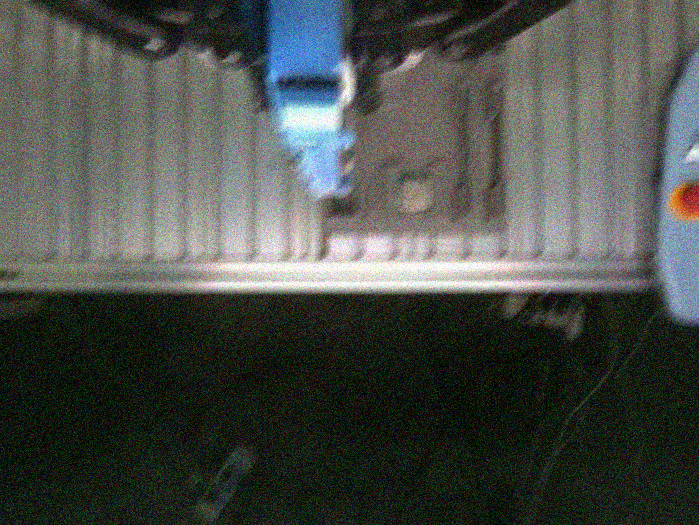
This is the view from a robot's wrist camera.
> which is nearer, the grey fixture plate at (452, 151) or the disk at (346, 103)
The disk, it seems.
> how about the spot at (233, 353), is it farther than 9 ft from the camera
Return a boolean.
False
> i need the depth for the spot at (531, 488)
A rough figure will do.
Estimated at 4 ft.
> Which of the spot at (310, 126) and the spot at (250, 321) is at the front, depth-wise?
The spot at (310, 126) is closer.
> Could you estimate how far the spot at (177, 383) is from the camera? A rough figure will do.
Somewhere near 4 ft.
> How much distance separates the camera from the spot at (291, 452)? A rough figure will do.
4 ft.
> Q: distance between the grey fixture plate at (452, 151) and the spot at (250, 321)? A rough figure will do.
Roughly 3 ft.
